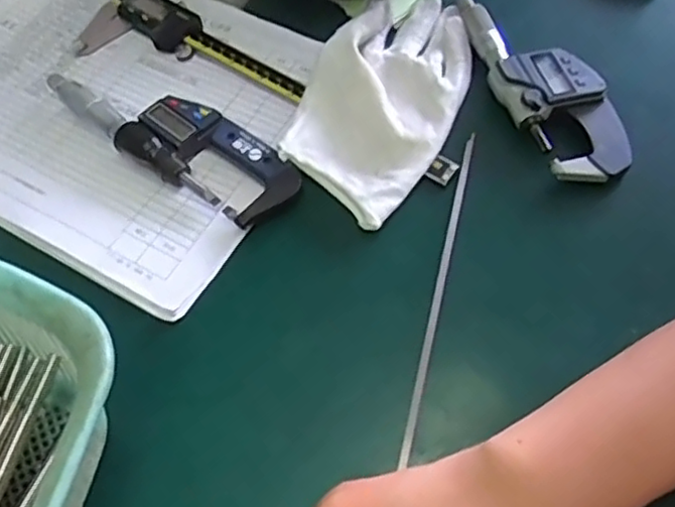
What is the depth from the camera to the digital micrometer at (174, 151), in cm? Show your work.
Edges: (49, 74), (270, 215)
Actual span parallel to the image plane ≈ 16.4 cm
Span in pixels = √((270 − 49)² + (215 − 74)²) = 262 px
Focal length ≈ 670 px
Depth = focal length × actual span ÷ span in pixels = 670 × 16.4 ÷ 262 = 41.9 cm
